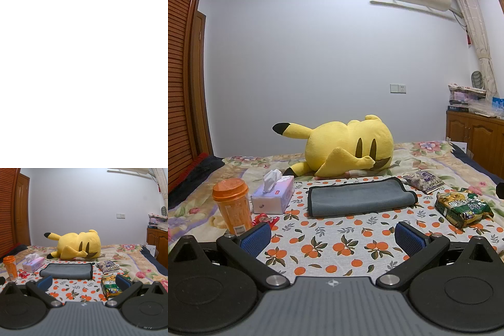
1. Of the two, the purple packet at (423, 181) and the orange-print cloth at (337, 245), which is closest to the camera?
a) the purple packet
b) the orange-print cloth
b
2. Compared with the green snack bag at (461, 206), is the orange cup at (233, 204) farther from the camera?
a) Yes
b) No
b
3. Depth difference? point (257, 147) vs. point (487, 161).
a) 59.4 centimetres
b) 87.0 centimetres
a
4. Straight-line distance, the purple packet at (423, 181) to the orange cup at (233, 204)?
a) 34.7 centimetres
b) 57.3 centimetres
b
